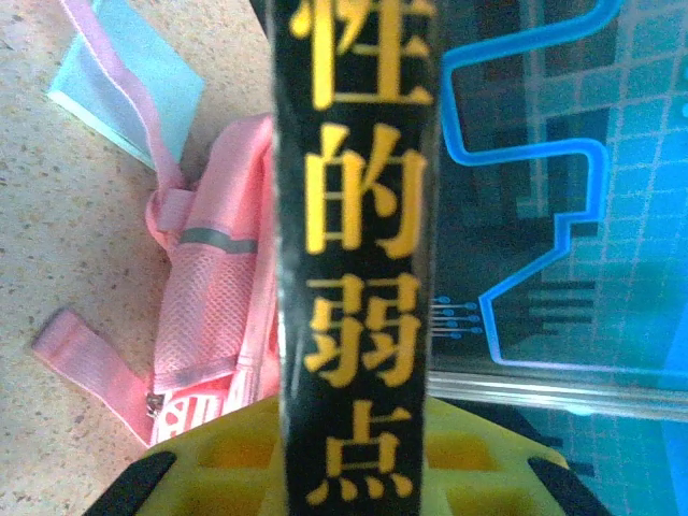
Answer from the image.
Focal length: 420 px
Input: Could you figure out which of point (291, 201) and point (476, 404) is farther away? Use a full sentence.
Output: Measured from the camera, the farther of point (291, 201) and point (476, 404) is point (476, 404).
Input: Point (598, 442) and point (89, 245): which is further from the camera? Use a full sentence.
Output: Comparing point (89, 245) and point (598, 442), the more distant object is point (598, 442).
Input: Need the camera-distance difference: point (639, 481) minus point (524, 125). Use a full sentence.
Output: Along the optical axis, point (639, 481) lies beyond point (524, 125) by 26.3 cm.
